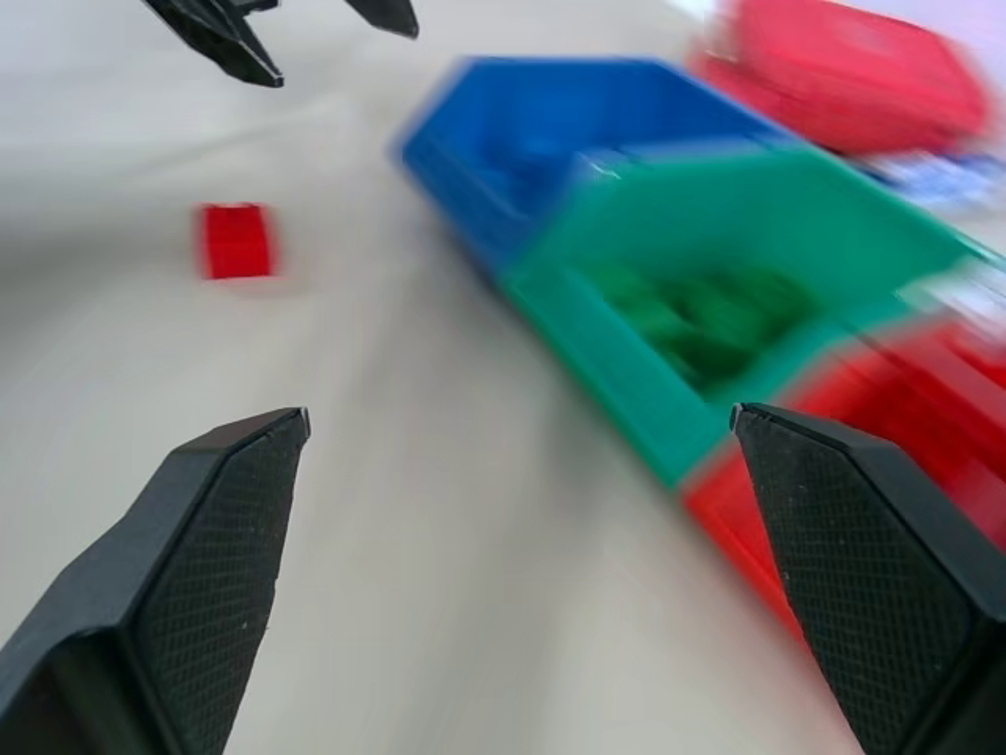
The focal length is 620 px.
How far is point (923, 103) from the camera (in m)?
0.49
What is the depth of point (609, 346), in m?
0.24
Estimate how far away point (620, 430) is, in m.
0.26
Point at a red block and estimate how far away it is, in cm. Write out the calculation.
Location: (236, 239)
Endpoints: (237, 205), (237, 277)
Size in the image = 277 - 205 = 72 px
Physical size ≈ 3.3 cm
Depth = focal length · physical size / size in the image = 620 · 3.3 / 72 = 28.4 cm
